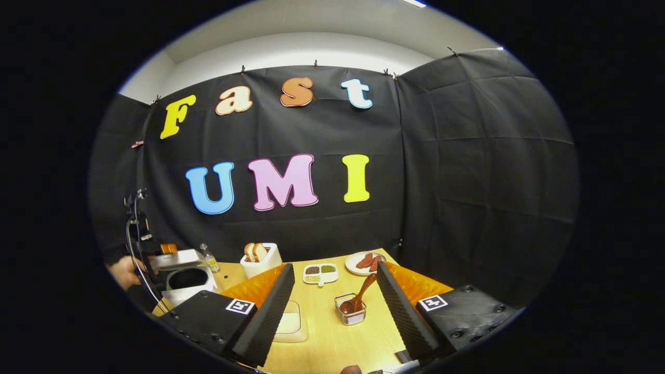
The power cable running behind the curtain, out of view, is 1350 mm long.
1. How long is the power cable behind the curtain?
1350 mm
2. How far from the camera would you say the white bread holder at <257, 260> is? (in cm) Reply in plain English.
About 56.3 cm.
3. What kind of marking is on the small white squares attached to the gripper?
Black square marker patterns
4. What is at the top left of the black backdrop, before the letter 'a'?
It is a yellow letter F.
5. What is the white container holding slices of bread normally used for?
It is used to hold or toast slices of bread.
